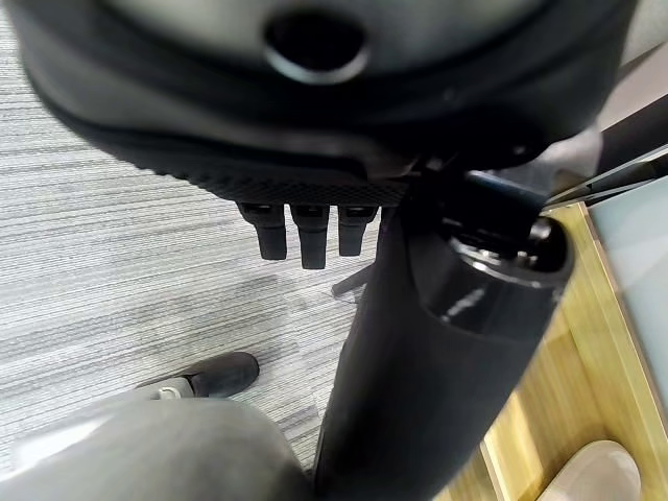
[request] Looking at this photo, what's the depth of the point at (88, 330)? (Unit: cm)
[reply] 47.2
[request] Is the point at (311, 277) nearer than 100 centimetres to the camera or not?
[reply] yes
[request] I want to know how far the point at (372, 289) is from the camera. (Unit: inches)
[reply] 2.7
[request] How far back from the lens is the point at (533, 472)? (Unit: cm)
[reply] 36.6
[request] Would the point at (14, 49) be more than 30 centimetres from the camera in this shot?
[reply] yes
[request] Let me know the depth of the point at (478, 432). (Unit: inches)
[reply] 2.6
